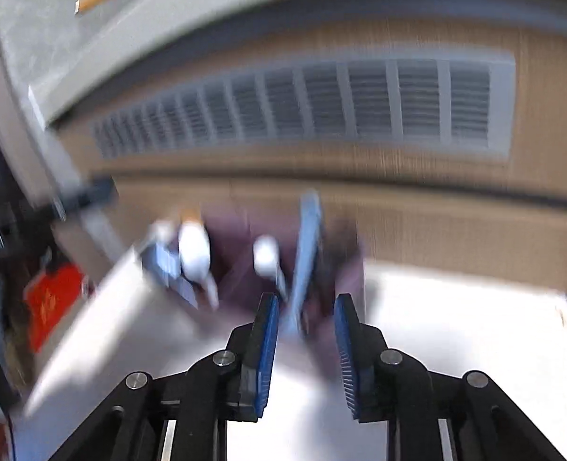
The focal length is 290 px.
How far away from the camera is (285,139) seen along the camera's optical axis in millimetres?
261

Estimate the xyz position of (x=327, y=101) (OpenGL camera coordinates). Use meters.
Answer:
(0.034, 0.104, -0.217)

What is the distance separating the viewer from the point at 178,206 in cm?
43.8

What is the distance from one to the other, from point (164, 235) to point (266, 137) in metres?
0.28

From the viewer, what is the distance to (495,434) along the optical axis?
40 mm

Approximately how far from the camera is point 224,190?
1.169 ft

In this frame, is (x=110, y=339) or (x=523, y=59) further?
(x=110, y=339)

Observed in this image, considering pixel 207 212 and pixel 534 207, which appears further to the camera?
pixel 207 212

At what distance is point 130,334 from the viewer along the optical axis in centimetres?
31.9

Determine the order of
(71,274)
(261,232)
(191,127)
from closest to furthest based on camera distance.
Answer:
1. (261,232)
2. (191,127)
3. (71,274)

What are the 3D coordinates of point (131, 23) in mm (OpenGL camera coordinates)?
(-159, 208, -210)

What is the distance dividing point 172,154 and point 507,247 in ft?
1.32

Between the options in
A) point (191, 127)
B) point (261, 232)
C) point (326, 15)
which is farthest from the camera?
point (191, 127)

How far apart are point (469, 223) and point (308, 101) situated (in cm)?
17.9

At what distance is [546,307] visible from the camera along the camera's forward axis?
0.19 m

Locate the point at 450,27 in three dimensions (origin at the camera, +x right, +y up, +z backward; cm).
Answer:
(10.7, 13.4, -13.2)

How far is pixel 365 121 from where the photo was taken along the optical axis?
21.3 cm

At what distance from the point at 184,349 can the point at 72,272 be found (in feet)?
5.09

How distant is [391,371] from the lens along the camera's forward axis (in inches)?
2.70

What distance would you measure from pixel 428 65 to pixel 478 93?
4.1 cm

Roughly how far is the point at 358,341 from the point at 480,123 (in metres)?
0.18

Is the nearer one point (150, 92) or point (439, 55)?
point (439, 55)

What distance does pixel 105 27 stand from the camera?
223mm
